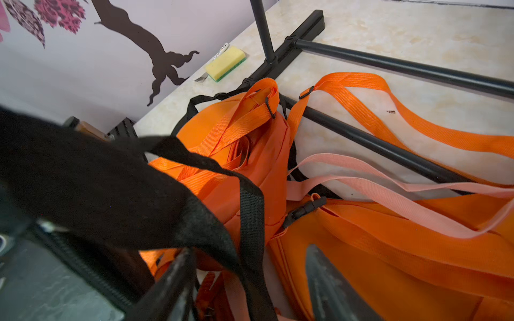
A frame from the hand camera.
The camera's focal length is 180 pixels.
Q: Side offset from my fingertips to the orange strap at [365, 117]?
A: 19.7 centimeters to the right.
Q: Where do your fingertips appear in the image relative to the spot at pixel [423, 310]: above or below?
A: Above.
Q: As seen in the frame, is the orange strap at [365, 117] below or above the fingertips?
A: Above.
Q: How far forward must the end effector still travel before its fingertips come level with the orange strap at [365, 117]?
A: ~24.6 centimeters.
